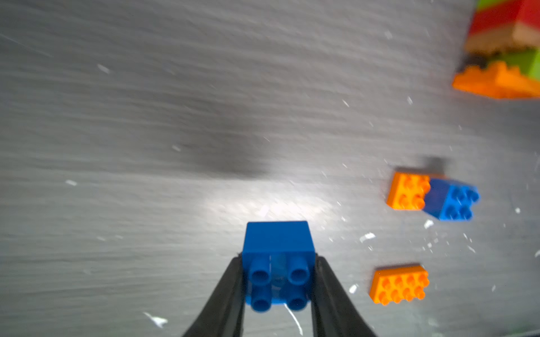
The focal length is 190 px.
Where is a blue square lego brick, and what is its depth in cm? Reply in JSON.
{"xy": [278, 253], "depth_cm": 7.4}
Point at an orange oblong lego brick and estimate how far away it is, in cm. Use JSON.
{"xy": [495, 77], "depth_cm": 14.1}
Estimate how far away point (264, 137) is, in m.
0.14
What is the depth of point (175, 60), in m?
0.12
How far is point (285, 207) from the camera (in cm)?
16.1
